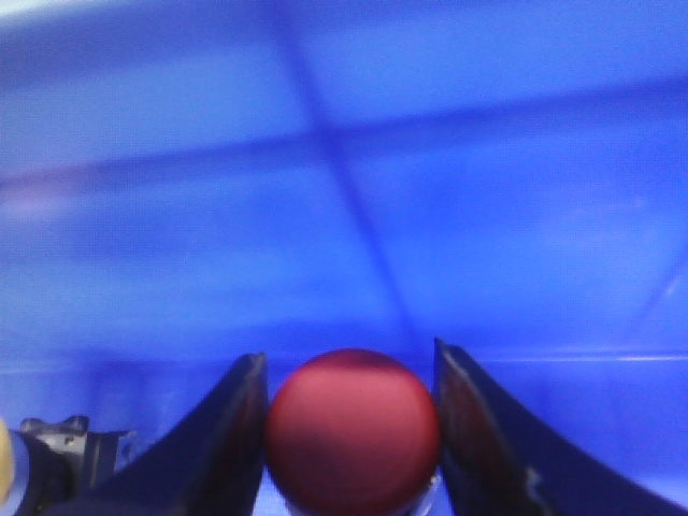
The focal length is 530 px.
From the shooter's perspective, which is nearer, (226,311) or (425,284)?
(425,284)

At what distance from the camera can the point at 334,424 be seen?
10.9cm

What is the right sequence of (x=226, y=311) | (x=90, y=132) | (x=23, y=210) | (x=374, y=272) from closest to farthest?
1. (x=90, y=132)
2. (x=23, y=210)
3. (x=374, y=272)
4. (x=226, y=311)

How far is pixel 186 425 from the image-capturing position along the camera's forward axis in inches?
3.32

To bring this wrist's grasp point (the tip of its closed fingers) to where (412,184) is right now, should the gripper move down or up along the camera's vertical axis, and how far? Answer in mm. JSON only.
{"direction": "up", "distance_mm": 44}

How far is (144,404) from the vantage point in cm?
21.1

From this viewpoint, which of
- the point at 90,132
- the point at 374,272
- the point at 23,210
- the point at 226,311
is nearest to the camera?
the point at 90,132

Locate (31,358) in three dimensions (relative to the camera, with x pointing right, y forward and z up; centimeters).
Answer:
(-12.7, 21.9, -4.6)

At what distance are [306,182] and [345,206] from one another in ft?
0.037

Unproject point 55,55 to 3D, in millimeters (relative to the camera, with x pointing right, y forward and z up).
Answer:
(-41, 77, 28)

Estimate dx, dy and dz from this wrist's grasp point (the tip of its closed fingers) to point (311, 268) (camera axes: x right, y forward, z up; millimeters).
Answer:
(-11, 19, 26)

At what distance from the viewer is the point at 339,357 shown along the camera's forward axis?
123 mm

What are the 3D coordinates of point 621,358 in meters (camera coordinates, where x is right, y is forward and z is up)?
(0.094, 0.179, -0.038)

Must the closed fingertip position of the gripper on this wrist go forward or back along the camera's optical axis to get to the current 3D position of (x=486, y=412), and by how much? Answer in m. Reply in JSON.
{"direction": "back", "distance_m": 0.031}

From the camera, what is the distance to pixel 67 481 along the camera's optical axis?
157 millimetres

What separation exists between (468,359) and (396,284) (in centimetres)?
4.0

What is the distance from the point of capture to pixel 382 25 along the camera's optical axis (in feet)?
0.231

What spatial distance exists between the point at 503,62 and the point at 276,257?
74 millimetres

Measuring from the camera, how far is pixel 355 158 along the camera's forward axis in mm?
95

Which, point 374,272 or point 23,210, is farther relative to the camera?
point 374,272

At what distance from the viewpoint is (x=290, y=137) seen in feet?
0.298

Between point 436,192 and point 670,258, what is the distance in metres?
0.061

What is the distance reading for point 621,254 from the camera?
0.122 m

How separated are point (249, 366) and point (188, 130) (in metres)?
0.047

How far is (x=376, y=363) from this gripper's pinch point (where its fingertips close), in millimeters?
8

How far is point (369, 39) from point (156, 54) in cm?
3.1

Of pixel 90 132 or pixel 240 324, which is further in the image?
pixel 240 324
